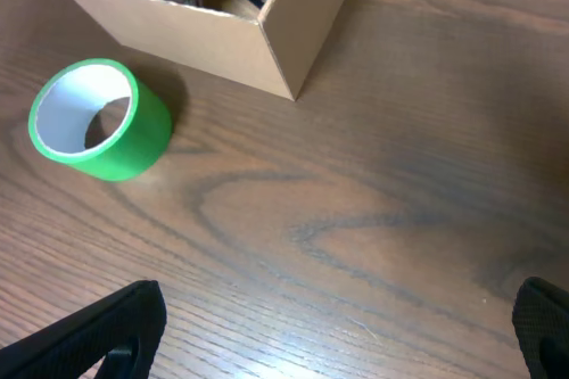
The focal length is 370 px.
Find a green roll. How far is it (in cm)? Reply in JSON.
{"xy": [96, 82], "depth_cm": 30.8}
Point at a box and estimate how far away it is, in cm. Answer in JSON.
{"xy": [257, 52], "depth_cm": 25.9}
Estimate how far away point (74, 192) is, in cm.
31.3
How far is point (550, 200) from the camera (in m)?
0.271
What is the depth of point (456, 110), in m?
0.300
